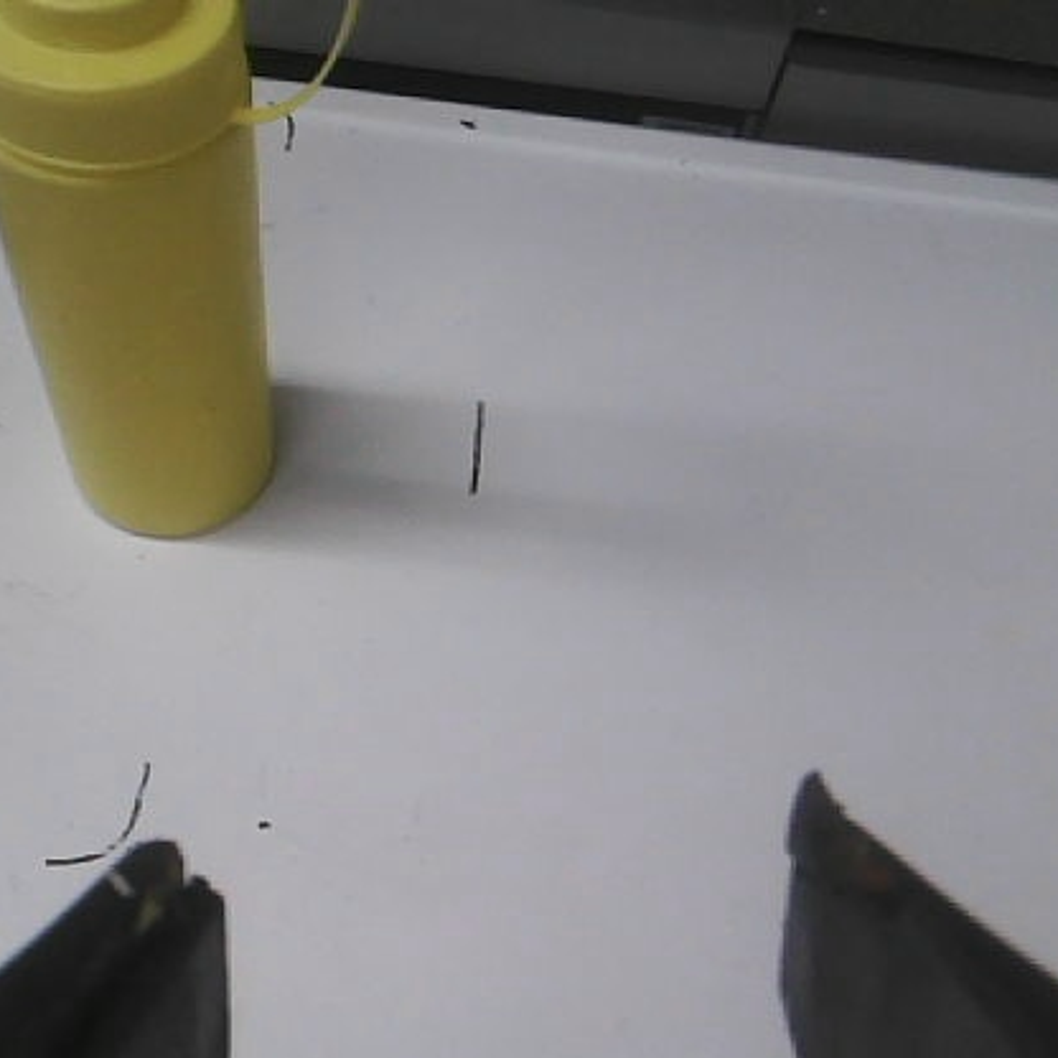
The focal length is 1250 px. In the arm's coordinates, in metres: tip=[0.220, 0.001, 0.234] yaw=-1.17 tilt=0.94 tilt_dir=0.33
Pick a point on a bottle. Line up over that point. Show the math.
Bottle: pixel (105, 108)
Going straight down, the gripper lands: below the picture
Offset right in the picture ≈ -0.070 m
Offset up in the picture ≈ 0.180 m
Picture right, in the arm's axes = (cos(yaw), sin(yaw)) = (cos(-1.17), sin(-1.17)) = (0.390, -0.921)
Picture up, in the arm's axes = (-sin(yaw), cos(yaw)) = (0.921, 0.390)
Move = offset right · picture right + offset up · picture up = -0.070 · (0.390, -0.921) + 0.180 · (0.921, 0.390) = (0.138, 0.135) m
New position = tip + move = (0.220, 0.001) + (0.138, 0.135) = (0.358, 0.136) m
Length of the move = √(0.138² + 0.135²) = 0.193 m
Lined up before moving (within 0.02 m)? 0.193 ≥ 0.02, so no
